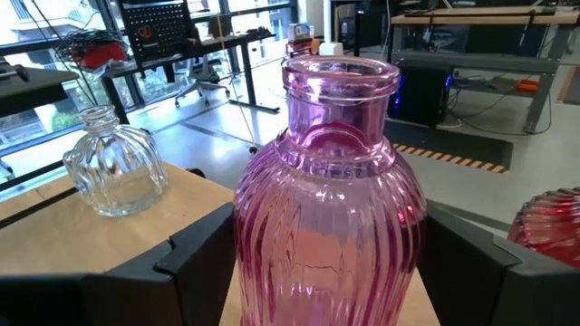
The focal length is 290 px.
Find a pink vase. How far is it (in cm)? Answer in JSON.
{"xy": [328, 208], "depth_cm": 8.0}
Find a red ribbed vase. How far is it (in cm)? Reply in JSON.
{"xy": [553, 225], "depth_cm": 7.6}
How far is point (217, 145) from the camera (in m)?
2.588
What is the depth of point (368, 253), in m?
0.081
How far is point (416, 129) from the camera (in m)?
2.470
